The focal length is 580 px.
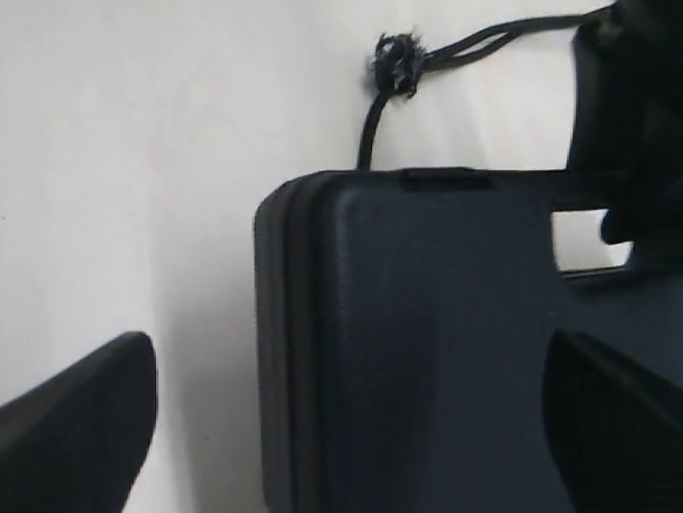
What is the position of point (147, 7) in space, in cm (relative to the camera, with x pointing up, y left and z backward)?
(13.5, 10.6, -31.2)

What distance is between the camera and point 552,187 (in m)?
0.17

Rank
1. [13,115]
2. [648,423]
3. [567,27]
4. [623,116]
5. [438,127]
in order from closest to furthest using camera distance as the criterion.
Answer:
[648,423], [623,116], [13,115], [438,127], [567,27]

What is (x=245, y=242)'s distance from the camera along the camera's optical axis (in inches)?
11.10

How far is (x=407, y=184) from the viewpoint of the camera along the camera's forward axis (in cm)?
14.2

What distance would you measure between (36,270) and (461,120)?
0.27 metres

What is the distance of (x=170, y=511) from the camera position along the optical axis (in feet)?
0.73

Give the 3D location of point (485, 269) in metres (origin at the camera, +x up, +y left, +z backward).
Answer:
(-0.003, -0.037, -0.151)

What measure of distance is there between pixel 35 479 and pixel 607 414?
3.34 inches

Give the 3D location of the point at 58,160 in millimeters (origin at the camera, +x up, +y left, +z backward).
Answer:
(43, 127, -259)

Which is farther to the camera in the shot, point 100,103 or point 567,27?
point 567,27

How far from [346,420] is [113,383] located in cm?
5.3

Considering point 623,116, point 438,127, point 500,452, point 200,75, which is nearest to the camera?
point 500,452

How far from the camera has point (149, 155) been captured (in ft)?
0.91

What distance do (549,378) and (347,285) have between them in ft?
0.15

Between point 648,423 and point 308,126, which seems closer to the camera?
point 648,423

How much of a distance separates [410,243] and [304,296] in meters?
0.03

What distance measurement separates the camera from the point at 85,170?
262 millimetres

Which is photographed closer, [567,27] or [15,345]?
[15,345]

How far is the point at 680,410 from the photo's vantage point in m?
0.09

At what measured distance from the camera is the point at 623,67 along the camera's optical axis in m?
0.18

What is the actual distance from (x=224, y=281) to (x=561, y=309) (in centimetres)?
15.8

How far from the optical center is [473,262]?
0.488 feet
